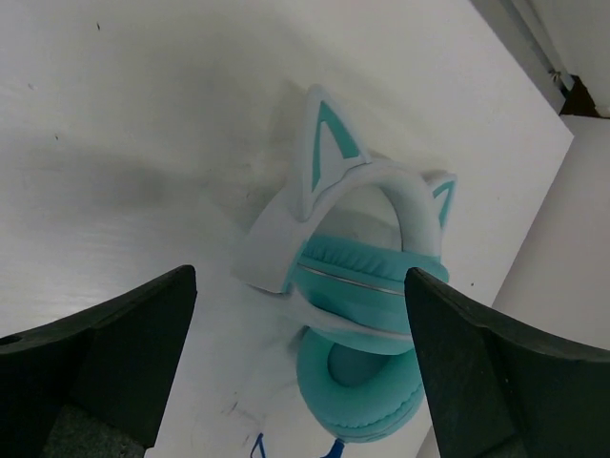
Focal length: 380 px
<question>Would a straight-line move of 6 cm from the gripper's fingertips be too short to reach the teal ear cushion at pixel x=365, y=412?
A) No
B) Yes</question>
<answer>B) Yes</answer>
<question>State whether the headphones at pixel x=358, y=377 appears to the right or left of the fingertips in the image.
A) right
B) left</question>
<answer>A) right</answer>
